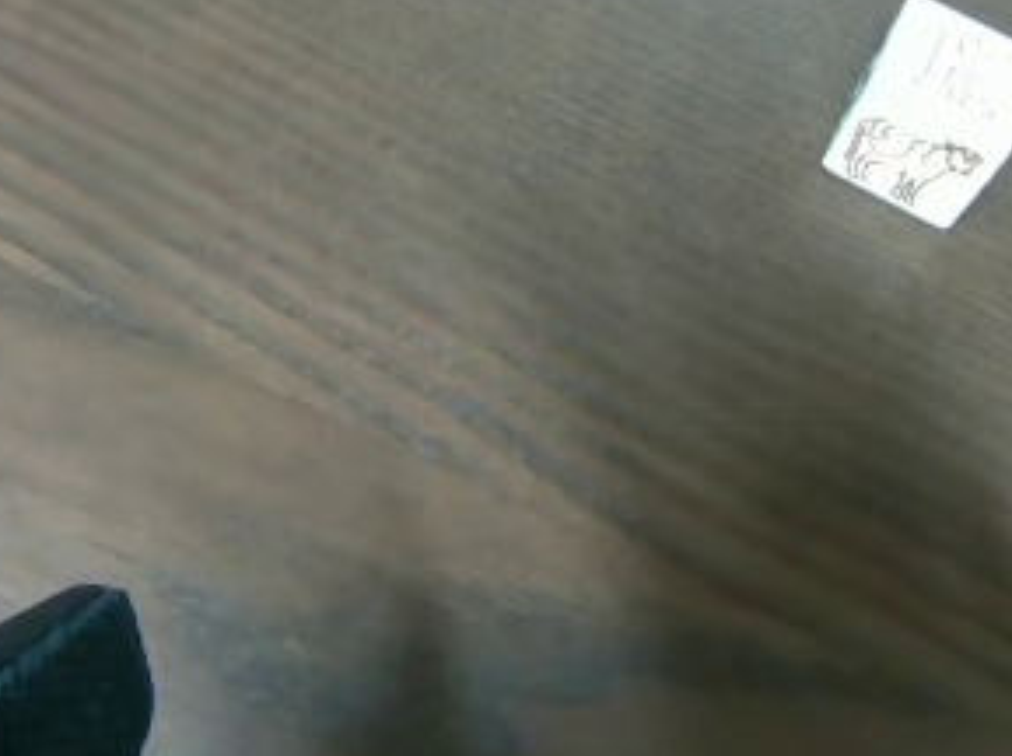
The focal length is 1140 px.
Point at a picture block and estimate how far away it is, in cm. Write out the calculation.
Position in the image: (936, 113)
Edges: (893, 201), (981, 26)
Size in pixels = sqrt((981 - 893)^2 + (201 - 26)^2) = 196 px
Real size ≈ 3.9 cm
Depth = focal length * real size / size in pixels = 1140 * 3.9 / 196 = 22.7 cm
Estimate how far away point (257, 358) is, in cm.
19.4
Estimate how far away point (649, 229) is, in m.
0.225
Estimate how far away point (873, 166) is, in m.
0.233
